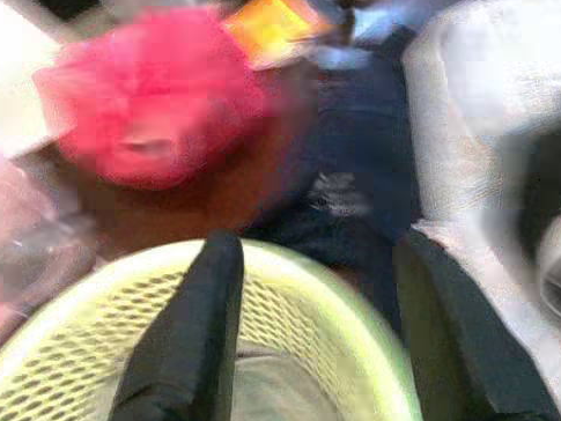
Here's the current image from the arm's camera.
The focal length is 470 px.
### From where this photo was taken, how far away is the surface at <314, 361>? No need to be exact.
32 cm

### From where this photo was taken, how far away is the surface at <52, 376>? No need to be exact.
33 cm

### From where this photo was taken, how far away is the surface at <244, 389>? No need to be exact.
35 cm

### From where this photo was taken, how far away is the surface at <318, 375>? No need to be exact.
32 cm

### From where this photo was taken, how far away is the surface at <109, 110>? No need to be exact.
43 cm

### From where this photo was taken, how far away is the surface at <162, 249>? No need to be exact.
34 cm

